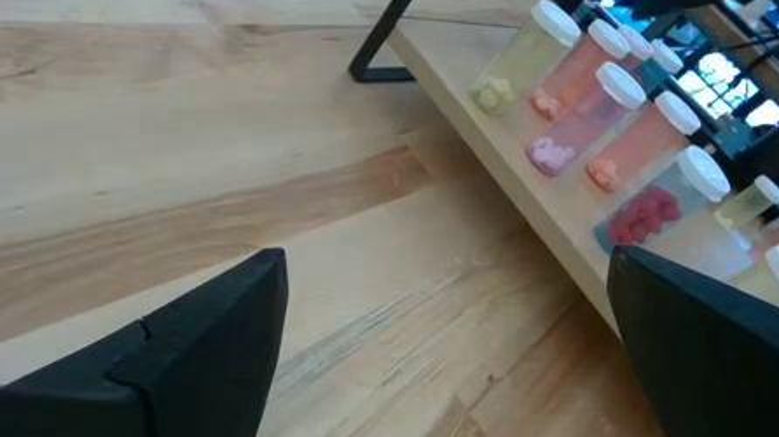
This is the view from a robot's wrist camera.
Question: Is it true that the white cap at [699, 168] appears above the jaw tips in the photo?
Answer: yes

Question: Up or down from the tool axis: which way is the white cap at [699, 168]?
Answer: down

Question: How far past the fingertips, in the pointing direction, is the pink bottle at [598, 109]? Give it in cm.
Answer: roughly 17.5 centimeters

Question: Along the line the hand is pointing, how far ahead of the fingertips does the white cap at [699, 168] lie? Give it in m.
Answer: roughly 0.142 meters

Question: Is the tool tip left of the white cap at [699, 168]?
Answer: yes

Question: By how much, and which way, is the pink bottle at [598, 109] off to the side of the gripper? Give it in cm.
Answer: right: 8.8 centimeters

